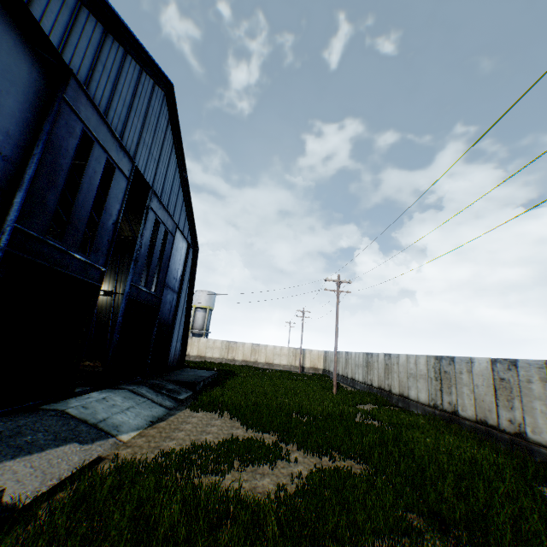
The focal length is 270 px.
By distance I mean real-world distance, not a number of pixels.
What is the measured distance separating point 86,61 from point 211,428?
14220 millimetres

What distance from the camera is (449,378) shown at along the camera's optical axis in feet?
48.2

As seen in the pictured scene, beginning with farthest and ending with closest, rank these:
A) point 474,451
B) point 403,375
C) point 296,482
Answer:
point 403,375
point 474,451
point 296,482

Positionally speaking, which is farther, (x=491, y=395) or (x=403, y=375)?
(x=403, y=375)

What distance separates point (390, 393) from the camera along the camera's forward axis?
21031 millimetres

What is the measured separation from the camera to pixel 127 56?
12062 mm

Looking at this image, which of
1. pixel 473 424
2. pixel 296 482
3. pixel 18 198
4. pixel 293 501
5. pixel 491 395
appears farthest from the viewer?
pixel 473 424

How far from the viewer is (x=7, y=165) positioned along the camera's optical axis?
7.77m

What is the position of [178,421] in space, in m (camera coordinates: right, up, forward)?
(-3.86, -6.01, 11.08)

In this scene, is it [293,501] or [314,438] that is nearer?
[293,501]

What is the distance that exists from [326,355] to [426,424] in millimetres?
30317

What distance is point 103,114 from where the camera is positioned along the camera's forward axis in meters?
10.9

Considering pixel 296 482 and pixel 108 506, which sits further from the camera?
pixel 296 482

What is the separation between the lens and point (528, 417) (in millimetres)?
10258

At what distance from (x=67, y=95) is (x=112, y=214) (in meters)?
4.48

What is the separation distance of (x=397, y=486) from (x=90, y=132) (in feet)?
48.2

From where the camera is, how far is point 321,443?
9398 millimetres

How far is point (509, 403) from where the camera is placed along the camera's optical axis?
1107 cm

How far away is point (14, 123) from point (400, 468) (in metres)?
14.8

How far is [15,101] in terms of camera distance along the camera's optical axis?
308 inches

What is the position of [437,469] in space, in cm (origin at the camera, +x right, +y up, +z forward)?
(449, -538, 750)

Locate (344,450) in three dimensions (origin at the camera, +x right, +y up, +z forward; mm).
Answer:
(2324, -5846, 9016)

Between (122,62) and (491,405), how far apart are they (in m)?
21.8
